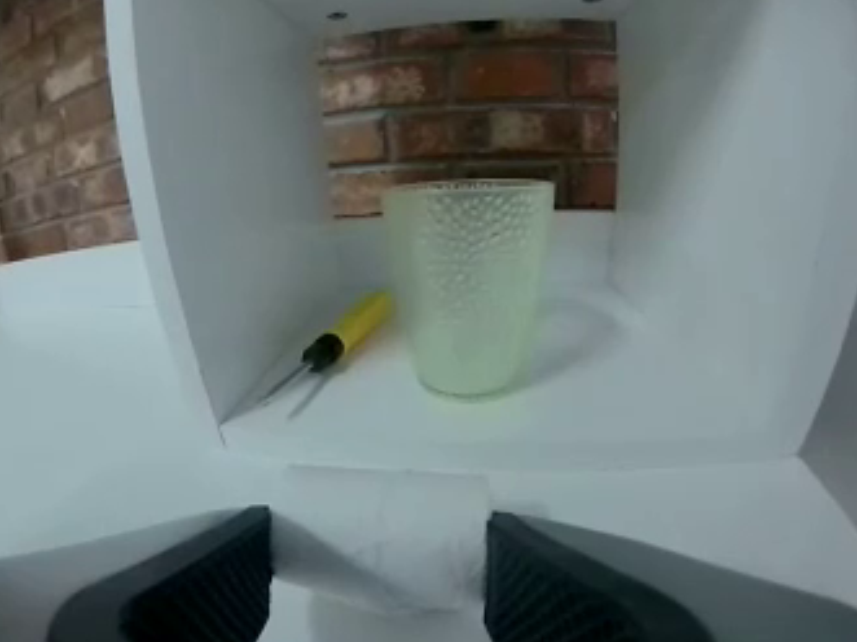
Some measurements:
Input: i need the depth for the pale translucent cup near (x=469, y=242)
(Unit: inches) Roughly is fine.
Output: 6 in
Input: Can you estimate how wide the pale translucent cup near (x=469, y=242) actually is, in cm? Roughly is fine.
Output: 7 cm
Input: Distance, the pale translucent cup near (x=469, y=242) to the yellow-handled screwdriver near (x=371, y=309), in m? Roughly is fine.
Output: 0.13 m
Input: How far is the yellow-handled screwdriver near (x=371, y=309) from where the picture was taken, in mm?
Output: 279 mm
